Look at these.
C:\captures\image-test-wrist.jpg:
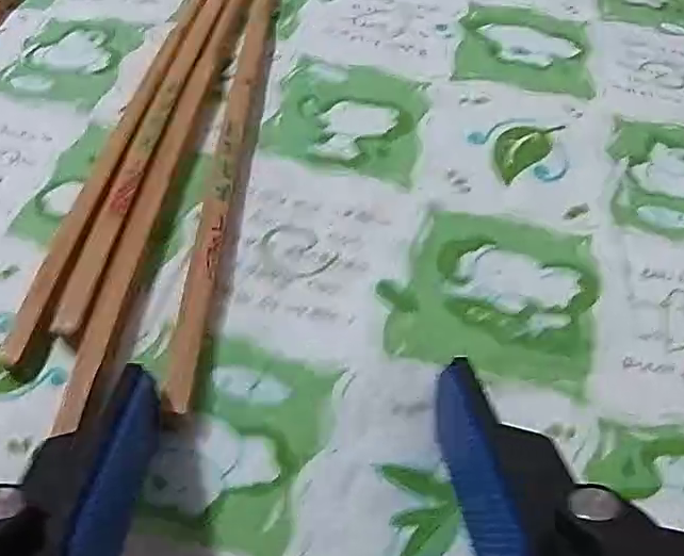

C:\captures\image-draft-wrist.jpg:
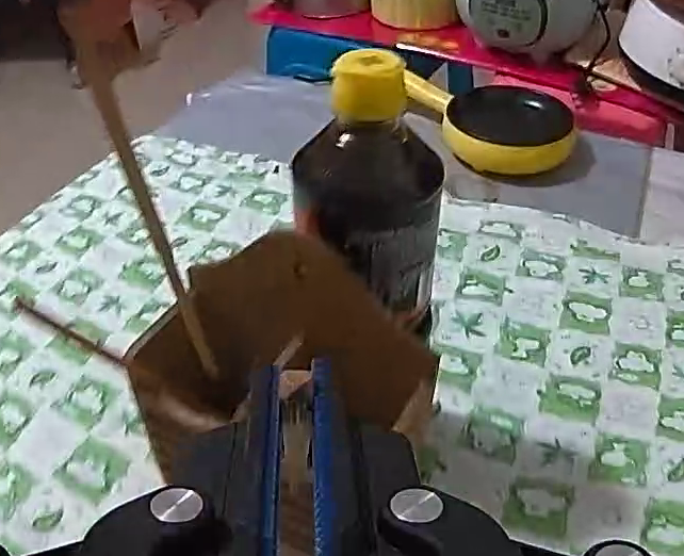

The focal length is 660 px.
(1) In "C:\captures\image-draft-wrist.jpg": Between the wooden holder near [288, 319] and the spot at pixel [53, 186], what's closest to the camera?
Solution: the wooden holder near [288, 319]
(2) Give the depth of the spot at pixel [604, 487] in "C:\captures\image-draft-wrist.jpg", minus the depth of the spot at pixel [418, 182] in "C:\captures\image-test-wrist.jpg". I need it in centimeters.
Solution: 24.1 cm
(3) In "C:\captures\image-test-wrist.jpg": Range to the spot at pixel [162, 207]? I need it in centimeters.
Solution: 15.2 cm
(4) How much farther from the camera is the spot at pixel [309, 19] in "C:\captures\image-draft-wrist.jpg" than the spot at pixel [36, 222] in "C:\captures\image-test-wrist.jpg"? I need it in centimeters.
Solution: 90.2 cm
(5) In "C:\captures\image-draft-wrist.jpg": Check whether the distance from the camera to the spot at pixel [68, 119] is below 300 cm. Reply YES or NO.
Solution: YES
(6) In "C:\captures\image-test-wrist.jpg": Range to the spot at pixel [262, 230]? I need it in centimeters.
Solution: 15.1 cm
